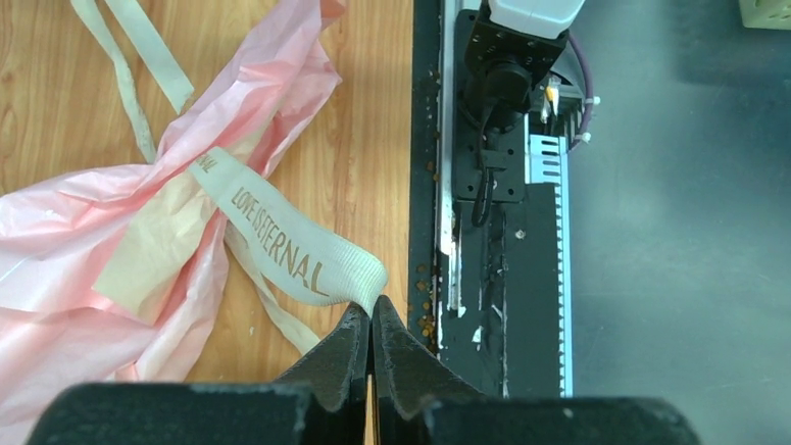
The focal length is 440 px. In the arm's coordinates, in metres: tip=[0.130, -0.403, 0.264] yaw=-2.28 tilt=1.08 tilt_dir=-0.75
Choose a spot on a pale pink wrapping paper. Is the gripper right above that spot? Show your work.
Pale pink wrapping paper: pixel (35, 337)
Going straight down, the gripper lands at: (350, 320)
Gap right in the image ≈ -0.236 m
Gap up in the image ≈ -0.018 m
Image right, in the arm's axes = (cos(yaw), sin(yaw)) = (cos(-2.28), sin(-2.28)) = (-0.651, -0.759)
Image up, in the arm's axes = (-sin(yaw), cos(yaw)) = (0.759, -0.651)
Move = gap right * image right + gap up * image up = -0.236 * (-0.651, -0.759) + (-0.018) * (0.759, -0.651) = (0.140, 0.191) m
Target = tip + move = (0.130, -0.403) + (0.140, 0.191) = (0.270, -0.212) m
Distance to move = sqrt(0.140^2 + 0.191^2) = 0.237 m
Lined up (within 0.02 m)? 0.237 >= 0.02, so no
